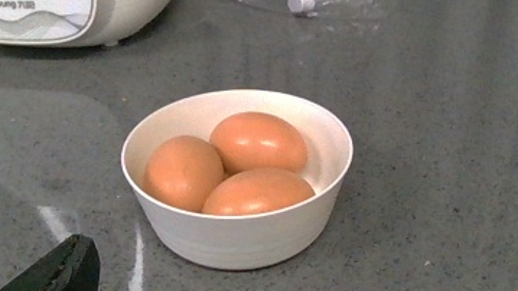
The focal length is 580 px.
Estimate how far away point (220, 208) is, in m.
0.26
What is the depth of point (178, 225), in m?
0.26
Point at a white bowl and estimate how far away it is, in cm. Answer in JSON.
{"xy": [259, 241], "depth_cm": 26.1}
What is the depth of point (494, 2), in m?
0.62
